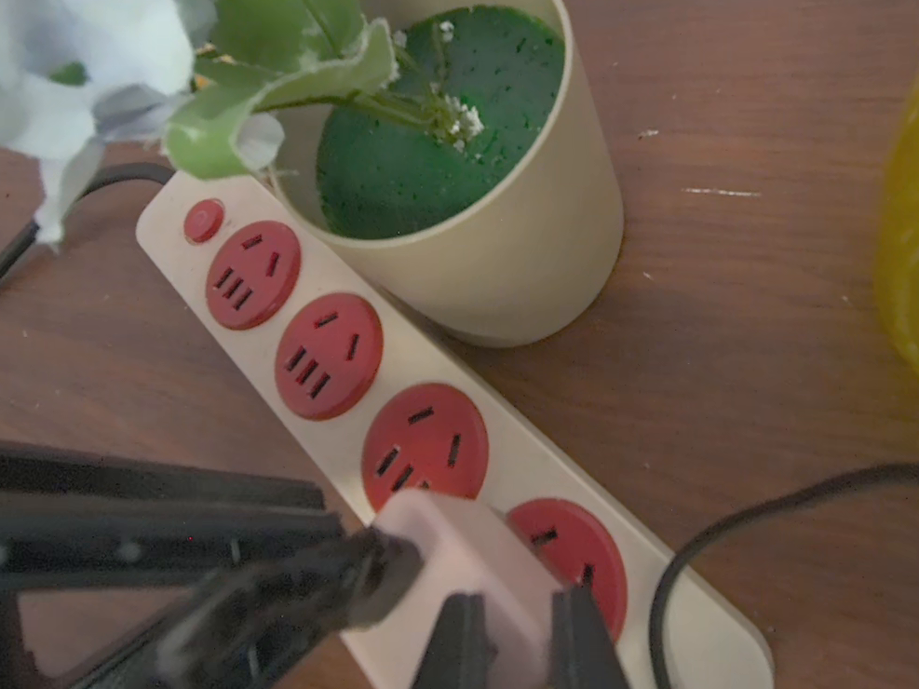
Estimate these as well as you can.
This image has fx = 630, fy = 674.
Input: tool tip to the pink plug at <476, 551>, distance please
Give it in millimetres.
Output: 16 mm.
Input: Does the direction the gripper faces take it within 20 mm of the power strip at <328, 354>?
Output: No.
Input: What advance is still needed to bring the fingertips level with the beige flower pot at <476, 233> in millimetres?
Output: 73 mm.
